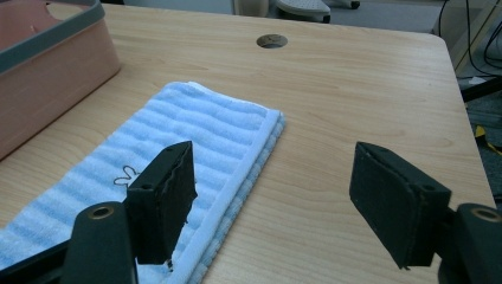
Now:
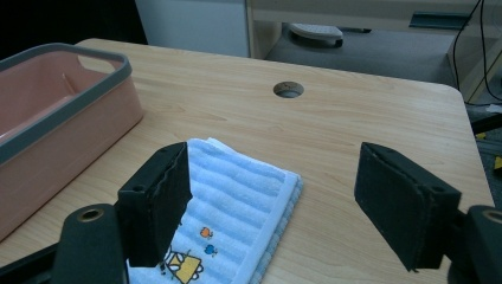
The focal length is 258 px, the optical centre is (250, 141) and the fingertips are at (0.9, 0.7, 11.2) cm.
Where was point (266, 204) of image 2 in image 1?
[248, 137]
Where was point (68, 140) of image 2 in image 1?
[36, 80]
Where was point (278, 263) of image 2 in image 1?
[260, 191]
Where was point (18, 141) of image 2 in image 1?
out of view
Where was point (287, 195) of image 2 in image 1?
[268, 129]
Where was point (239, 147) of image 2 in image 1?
[221, 92]
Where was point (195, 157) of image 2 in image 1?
[175, 99]
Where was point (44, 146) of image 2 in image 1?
[8, 83]
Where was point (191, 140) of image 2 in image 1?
[170, 83]
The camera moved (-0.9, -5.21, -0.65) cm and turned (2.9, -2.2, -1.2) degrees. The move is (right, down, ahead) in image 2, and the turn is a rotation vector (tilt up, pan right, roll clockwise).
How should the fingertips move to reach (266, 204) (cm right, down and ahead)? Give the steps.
Same point in image 1: (248, 137)
Lens distortion: small
Corrected for the turn = (248, 137) rotated by (-2.9, 2.2, 1.2) degrees = (258, 150)
Disparity in y = 150 - 204 = -54 px
Pixels from centre = 150 - 141 = 9 px
Depth = (focal length × move down - pixels from centre × move ahead) / disparity = (258 × (-5.21) - 9 × (-0.65)) / (-54) = (-1344.18 - (-5.85)) / (-54) = -1338.33 / (-54) = 24.8 cm
Right of the camera = (x - centre x) × depth / focal length = (266 - 250) × 24.8 / 258 = 1.5 cm
Down from the camera = (y - centre y) × depth / focal length = (204 - 141) × 24.8 / 258 = 6.1 cm
Offset = (right, down, depth) - fingertips = (1.5, 6.1, 24.8) - (0.9, 0.7, 11.2) = (0.6, 5.4, 13.6) cm
Between the fingers? no
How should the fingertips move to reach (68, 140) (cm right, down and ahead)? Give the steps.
Same point in image 1: (36, 80)
Lens distortion: small
Corrected for the turn = (36, 80) rotated by (-2.9, 2.2, 1.2) degrees = (55, 91)
Disparity in y = 91 - 140 = -49 px
Pixels from centre = 91 - 141 = -50 px
Depth = (focal length × move down - pixels from centre × move ahead) / disparity = (258 × (-5.21) - (-50) × (-0.65)) / (-49) = (-1344.18 - 32.5) / (-49) = -1376.68 / (-49) = 28.1 cm
Right of the camera ≈ -20.1 cm
Down from the camera ≈ -0.2 cm
Offset = (right, down, depth) - fingertips = (-20.1, -0.2, 28.1) - (0.9, 0.7, 11.2) = (-21.0, -0.9, 16.9) cm
Between the fingers? no
